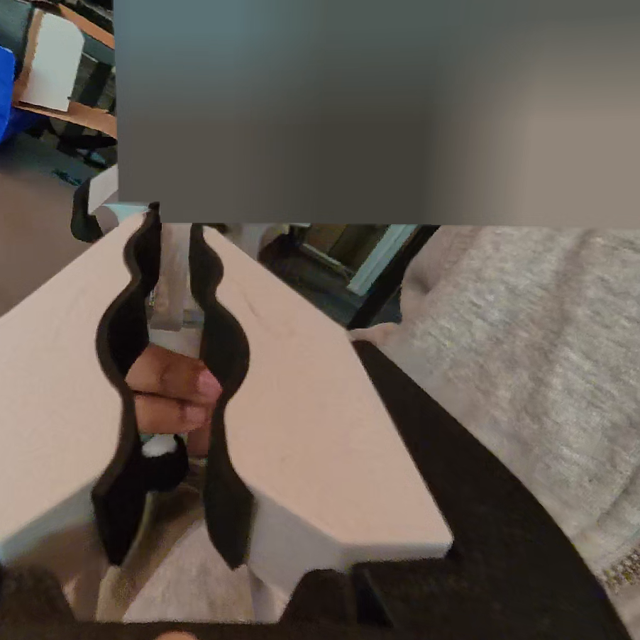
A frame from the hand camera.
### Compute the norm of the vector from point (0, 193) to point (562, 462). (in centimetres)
I'd say 42.9 cm.

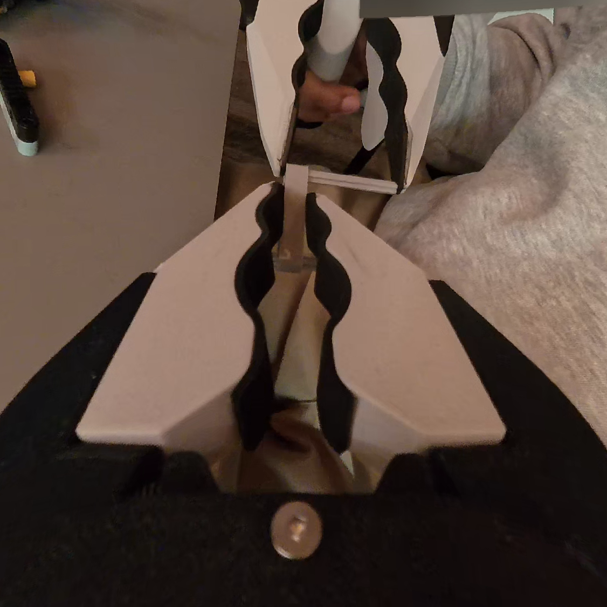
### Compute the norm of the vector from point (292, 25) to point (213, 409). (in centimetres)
I'd say 15.4 cm.

